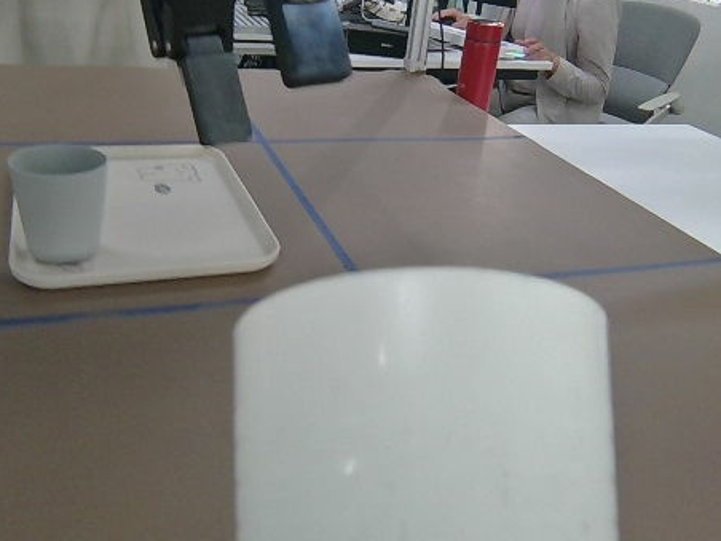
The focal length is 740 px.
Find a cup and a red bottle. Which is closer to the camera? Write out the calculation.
Cup: at (59, 179), depth ≈ 56.6 cm
Red bottle: at (477, 67), depth ≈ 128.5 cm
Depths: 56.6 < 128.5
Closer to the camera: cup
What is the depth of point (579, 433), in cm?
11.4
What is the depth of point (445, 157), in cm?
97.3
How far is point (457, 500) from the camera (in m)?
0.105
